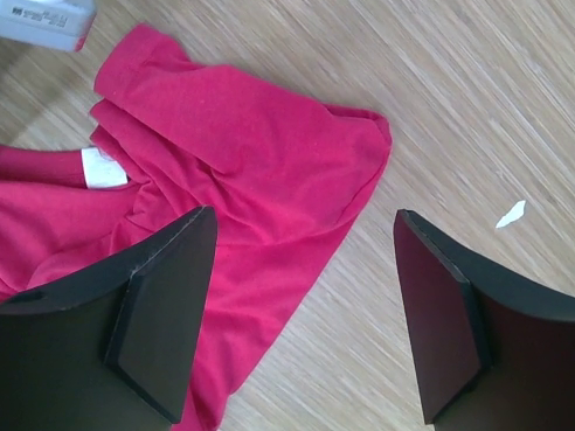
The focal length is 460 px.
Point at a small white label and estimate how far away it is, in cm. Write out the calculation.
Pixel: (104, 173)
Edge pixels: (101, 151), (108, 187)
Apparent size = √((108 - 101)² + (187 - 151)²) = 37 px
Real size ≈ 2.4 cm
Depth = focal length · real size / apparent size = 460 · 2.4 / 37 = 29.8 cm
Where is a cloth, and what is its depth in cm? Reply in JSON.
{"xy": [286, 165], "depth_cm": 29.2}
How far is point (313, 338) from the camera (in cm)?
33.5
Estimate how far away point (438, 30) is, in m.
0.318
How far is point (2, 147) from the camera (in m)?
0.284
